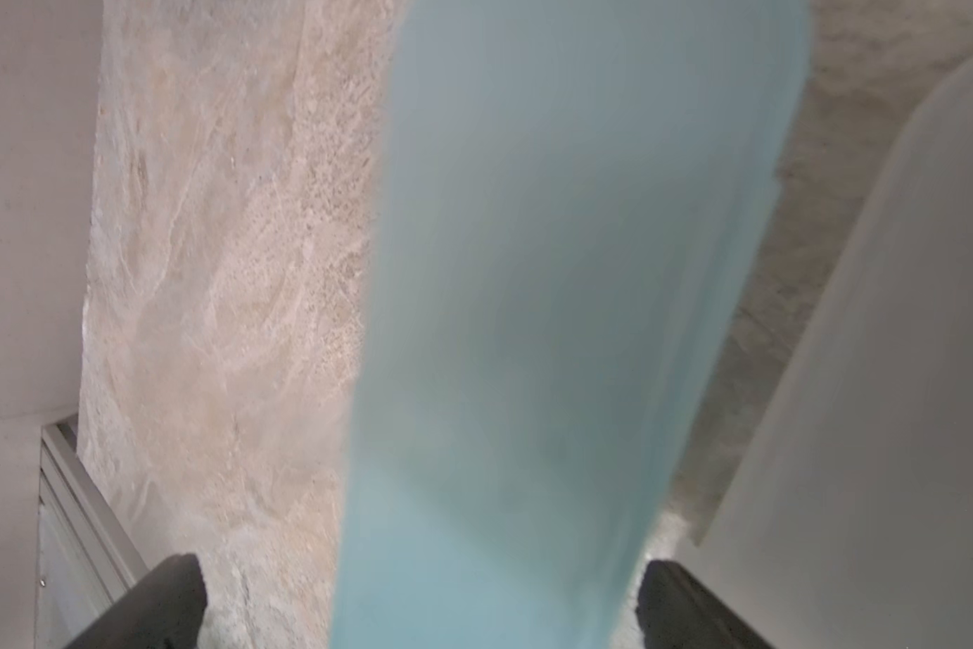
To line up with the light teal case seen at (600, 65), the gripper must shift right.
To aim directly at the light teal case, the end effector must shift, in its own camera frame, up.
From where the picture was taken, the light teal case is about 0.114 m away.
